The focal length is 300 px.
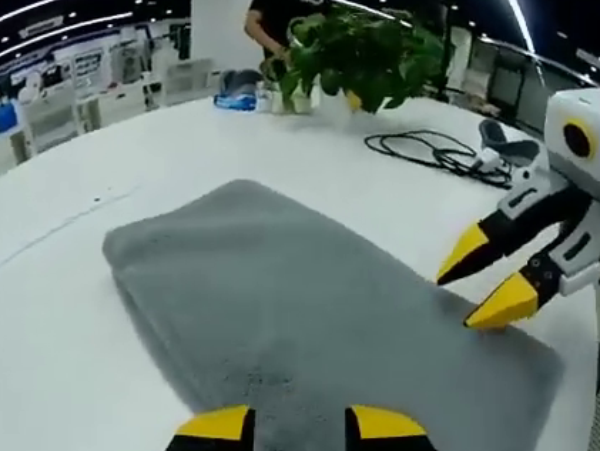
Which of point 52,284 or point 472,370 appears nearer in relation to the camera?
point 472,370

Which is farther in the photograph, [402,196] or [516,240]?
[402,196]

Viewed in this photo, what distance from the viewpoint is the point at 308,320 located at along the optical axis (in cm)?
19.2

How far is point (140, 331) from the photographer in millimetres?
190

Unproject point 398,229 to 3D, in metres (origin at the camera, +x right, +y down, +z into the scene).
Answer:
(0.106, 0.002, 0.316)

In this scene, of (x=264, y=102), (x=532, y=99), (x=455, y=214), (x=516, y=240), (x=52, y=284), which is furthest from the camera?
(x=532, y=99)

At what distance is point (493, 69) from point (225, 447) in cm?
692.9

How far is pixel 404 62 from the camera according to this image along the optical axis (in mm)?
525

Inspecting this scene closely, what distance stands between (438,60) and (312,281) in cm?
64.2

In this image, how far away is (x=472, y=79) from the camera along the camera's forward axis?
5047mm

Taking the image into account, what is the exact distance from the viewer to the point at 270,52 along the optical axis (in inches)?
51.64

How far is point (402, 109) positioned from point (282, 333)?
103.4cm

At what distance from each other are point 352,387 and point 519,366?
132 mm

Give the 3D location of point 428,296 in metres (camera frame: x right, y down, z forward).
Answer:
(0.099, 0.052, 0.214)

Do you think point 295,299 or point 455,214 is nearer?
point 295,299

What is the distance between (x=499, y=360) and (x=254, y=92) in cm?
80.9

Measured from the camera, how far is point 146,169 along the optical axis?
450 millimetres

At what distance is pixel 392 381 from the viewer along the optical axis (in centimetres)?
15.5

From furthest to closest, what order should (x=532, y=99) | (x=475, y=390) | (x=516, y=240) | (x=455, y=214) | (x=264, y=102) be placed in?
1. (x=532, y=99)
2. (x=264, y=102)
3. (x=455, y=214)
4. (x=516, y=240)
5. (x=475, y=390)

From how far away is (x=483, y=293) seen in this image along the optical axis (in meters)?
0.24

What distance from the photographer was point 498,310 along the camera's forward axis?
0.14 m

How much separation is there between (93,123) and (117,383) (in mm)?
2624

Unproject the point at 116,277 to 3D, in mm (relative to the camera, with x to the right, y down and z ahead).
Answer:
(-168, 41, 237)
